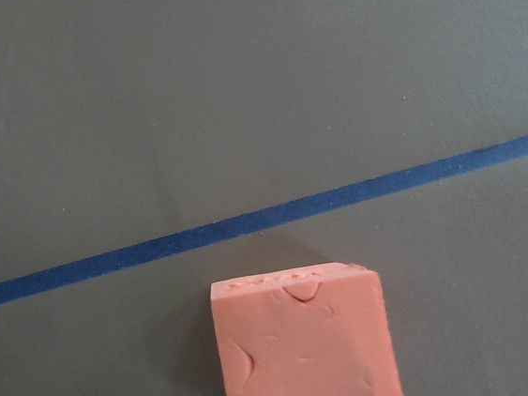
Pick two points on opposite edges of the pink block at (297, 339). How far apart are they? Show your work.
Real size ≈ 6.1 cm
Edge pixels: (219, 353), (387, 325)
Size in pixels = √((387 - 219)² + (353 - 325)²) = 170 px
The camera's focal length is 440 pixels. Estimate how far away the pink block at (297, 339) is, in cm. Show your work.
Depth = focal length · real size / size in pixels = 440 · 6.1 / 170 = 15.8 cm
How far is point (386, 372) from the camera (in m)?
0.154
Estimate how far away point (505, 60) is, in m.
0.232
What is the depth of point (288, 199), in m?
0.215
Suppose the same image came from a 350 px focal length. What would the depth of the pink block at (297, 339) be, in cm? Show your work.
Depth = focal length · real size / size in pixels = 350 · 6.1 / 170 = 12.6 cm
